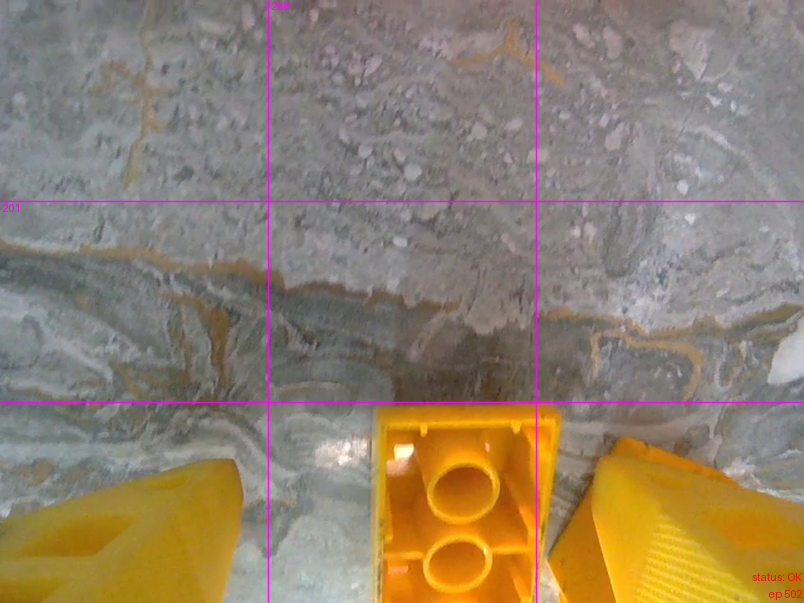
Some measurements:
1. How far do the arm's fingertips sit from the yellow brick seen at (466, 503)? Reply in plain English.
The yellow brick seen at (466, 503) lies roughly 1.0cm from the fingertips.
